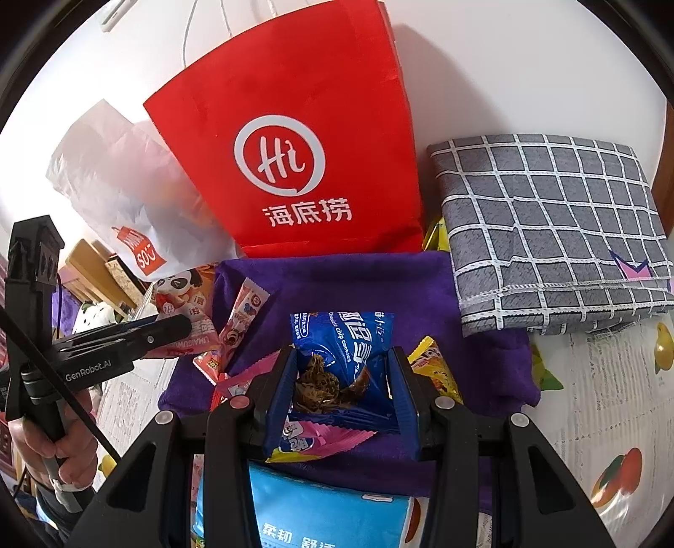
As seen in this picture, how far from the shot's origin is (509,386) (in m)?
0.15

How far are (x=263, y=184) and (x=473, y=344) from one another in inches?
9.41

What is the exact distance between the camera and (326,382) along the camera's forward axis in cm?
10.7

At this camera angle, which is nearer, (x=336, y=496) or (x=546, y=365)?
(x=336, y=496)

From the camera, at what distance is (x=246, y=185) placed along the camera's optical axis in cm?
22.9

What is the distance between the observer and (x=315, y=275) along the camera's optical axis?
29.2cm

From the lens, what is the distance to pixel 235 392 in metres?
0.16

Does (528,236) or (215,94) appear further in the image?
(528,236)

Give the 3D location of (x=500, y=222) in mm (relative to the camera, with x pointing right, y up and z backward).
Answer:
(148, 61, -207)

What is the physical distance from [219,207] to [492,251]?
0.28 m

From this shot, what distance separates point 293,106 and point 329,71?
4.0 centimetres

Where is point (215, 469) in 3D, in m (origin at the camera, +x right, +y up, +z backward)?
(-0.031, -0.045, -0.046)

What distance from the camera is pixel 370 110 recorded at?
0.15m

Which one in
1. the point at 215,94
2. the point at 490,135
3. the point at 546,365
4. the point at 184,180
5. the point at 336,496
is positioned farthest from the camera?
the point at 184,180

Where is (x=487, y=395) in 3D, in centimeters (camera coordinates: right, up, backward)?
(11.4, -8.5, -16.9)

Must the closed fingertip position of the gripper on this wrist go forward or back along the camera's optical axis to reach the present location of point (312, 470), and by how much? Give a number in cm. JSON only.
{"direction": "forward", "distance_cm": 2.5}

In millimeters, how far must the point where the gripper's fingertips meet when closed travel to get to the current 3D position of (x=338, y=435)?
77

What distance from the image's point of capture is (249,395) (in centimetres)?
7.9

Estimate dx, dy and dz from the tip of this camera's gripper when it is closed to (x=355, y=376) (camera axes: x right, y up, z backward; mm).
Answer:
(4, -2, 22)

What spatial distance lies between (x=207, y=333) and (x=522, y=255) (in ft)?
0.88

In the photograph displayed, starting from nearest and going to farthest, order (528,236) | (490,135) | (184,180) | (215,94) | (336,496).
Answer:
(336,496) → (215,94) → (528,236) → (490,135) → (184,180)

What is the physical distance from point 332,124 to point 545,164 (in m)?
0.25

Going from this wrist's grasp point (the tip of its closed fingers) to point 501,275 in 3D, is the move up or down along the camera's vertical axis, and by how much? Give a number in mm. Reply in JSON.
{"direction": "up", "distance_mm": 46}

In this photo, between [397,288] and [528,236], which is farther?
[397,288]

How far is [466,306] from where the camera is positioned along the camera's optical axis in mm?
192

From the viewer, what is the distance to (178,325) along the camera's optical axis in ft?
0.55

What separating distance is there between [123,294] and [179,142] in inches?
31.88
